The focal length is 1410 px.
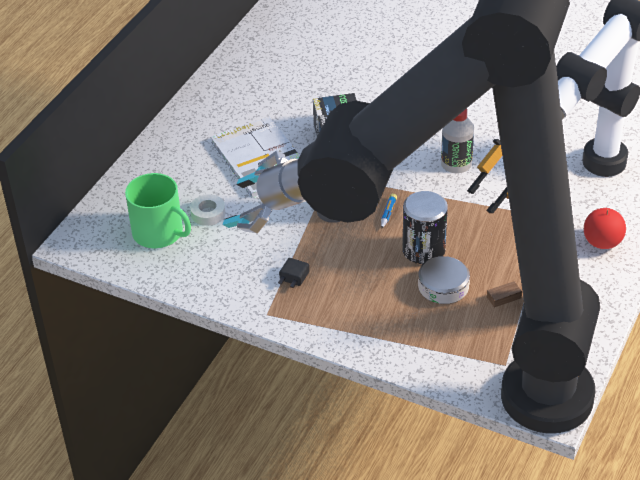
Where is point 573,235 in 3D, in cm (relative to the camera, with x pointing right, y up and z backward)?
(34.9, 0.6, -193.8)

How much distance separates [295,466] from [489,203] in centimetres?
89.7

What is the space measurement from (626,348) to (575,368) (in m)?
1.346

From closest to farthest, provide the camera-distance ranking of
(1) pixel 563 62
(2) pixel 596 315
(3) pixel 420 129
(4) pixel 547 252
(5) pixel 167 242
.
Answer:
(3) pixel 420 129 → (4) pixel 547 252 → (2) pixel 596 315 → (1) pixel 563 62 → (5) pixel 167 242

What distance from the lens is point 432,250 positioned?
237.6 centimetres

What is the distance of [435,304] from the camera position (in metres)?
2.336

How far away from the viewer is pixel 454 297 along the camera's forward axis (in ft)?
7.622

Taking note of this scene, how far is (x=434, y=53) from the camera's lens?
1.747m

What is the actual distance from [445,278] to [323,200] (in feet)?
1.860

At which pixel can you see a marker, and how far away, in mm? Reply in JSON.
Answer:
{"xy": [388, 210], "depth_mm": 2483}

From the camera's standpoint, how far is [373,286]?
2369 mm

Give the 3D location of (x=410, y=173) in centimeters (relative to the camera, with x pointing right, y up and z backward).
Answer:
(16.5, 12.1, -257.2)

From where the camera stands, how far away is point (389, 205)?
2.492 meters

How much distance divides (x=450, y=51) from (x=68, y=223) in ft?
3.289

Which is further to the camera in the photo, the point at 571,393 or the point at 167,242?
the point at 167,242

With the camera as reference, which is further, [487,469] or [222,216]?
[487,469]

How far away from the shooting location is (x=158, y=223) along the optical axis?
2410mm

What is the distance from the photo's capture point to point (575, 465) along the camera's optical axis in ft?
10.137
